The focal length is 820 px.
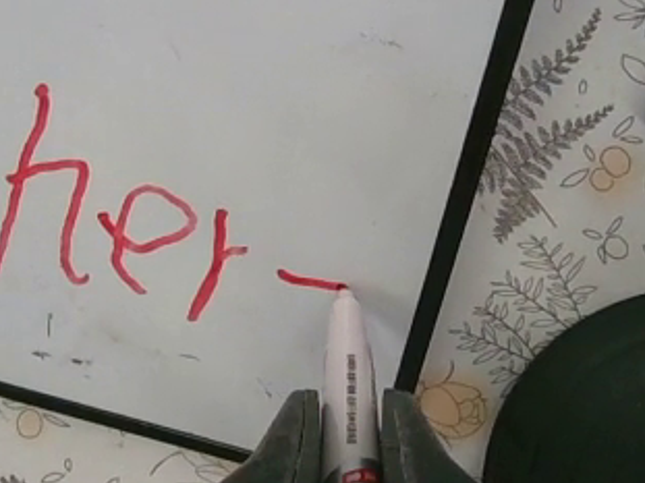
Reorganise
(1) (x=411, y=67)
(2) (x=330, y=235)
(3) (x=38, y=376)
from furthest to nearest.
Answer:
(3) (x=38, y=376), (2) (x=330, y=235), (1) (x=411, y=67)

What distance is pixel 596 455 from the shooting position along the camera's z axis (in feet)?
0.672

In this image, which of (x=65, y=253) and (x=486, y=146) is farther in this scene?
(x=65, y=253)

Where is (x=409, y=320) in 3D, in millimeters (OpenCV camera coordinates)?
(21, 19, 199)

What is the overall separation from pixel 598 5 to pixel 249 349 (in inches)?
5.47

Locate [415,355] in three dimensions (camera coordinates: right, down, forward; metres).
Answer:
(0.024, 0.029, 0.203)

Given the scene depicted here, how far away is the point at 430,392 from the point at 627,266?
6.6 cm

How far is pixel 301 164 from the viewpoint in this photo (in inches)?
7.34

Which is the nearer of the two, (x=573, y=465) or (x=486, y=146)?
(x=486, y=146)

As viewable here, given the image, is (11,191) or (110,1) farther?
(11,191)

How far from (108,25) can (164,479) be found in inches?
5.35

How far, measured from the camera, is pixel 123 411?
0.754 feet

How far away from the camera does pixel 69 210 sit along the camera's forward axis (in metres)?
0.204

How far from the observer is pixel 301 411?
4.96 inches

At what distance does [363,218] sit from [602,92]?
9.0 centimetres

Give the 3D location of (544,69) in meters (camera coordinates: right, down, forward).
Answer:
(0.064, -0.049, 0.236)

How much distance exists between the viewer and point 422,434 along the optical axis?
11.5 centimetres

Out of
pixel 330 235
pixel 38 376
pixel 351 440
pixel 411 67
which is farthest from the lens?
pixel 38 376

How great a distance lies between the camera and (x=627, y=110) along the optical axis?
9.02 inches

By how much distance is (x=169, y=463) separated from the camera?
0.248 meters

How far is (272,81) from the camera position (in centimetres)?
18.0

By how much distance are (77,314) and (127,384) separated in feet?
0.079
